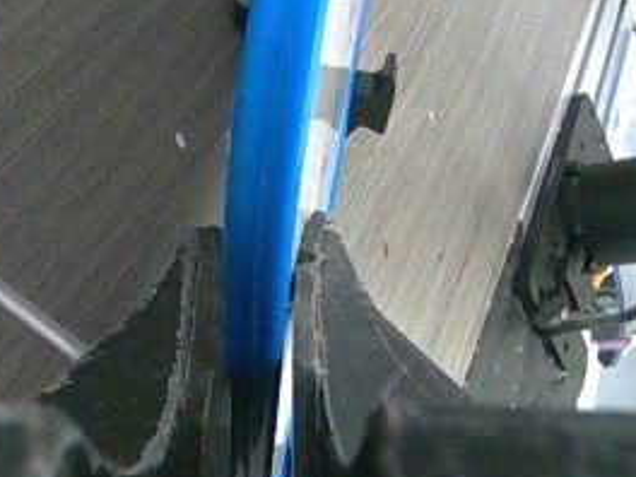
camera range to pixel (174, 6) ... 11.8 inches
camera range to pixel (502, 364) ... 18.7 inches
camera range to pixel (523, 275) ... 19.8 inches
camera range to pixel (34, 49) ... 9.8 inches
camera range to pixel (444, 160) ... 17.9 inches
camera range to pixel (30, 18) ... 9.7 inches
